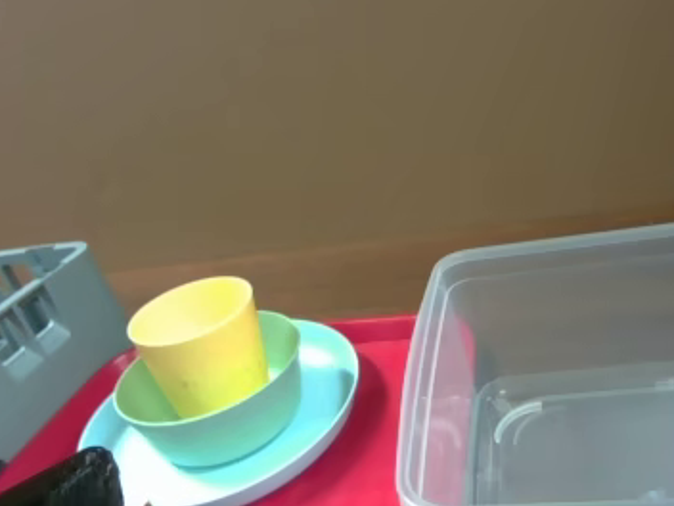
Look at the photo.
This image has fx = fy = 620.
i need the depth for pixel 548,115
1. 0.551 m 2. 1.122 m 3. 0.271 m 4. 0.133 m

1

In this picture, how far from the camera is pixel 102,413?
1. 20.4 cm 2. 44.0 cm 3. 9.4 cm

2

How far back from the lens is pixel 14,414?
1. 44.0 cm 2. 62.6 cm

1

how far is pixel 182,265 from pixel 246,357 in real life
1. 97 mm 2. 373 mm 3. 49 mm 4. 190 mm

2

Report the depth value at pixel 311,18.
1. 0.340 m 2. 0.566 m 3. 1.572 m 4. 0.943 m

2

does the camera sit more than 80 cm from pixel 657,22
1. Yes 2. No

2

